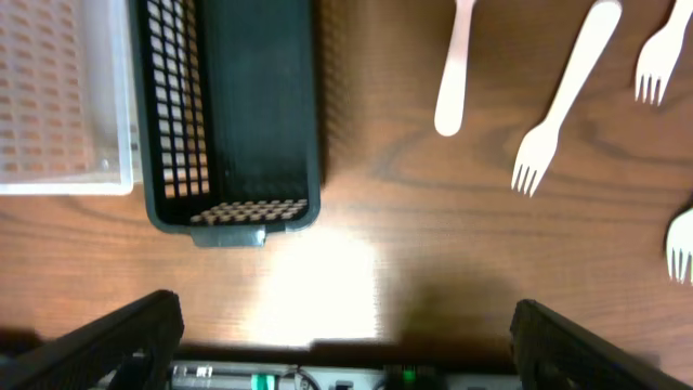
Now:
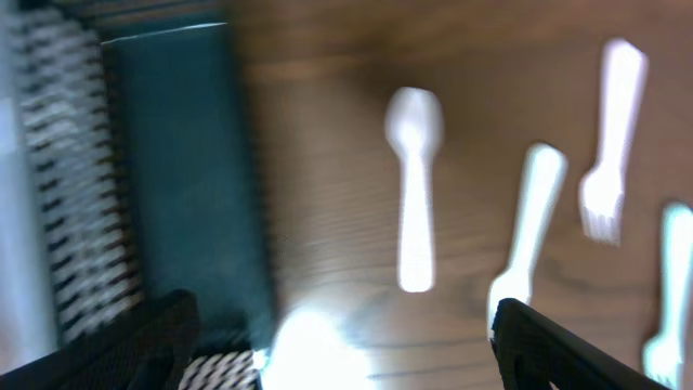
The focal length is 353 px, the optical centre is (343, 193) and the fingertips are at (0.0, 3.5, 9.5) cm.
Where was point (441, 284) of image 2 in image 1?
[473, 131]
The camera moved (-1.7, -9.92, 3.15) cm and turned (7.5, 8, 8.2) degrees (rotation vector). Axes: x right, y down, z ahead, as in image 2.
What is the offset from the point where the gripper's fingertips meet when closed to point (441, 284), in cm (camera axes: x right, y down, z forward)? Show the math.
Match in image 1: (473, 131)
Lens distortion: small
Without the rotation = (473, 131) rotated by (-7.5, -8, -8.2) degrees = (412, 166)
Shift in y = 166 − 284 = -118 px
Pixels from centre = 166 − 193 = -27 px
Depth = (focal length × move down − pixels from centre × move ahead) ÷ shift = (353 × (-9.92) − (-27) × 3.15) ÷ (-118) = (-3501.76 − (-85.05)) ÷ (-118) = -3416.71 ÷ (-118) = 29.0 cm
Right of the camera = (x − centre x) × depth ÷ focal length = (441 − 343) × 29.0 ÷ 353 = 8.1 cm
Down from the camera = (y − centre y) × depth ÷ focal length = (284 − 193) × 29.0 ÷ 353 = 7.5 cm
Offset = (right, down, depth) − fingertips = (8.1, 7.5, 29.0) − (0.0, 3.5, 9.5) = (8.1, 4.0, 19.5) cm
Between the fingers? no
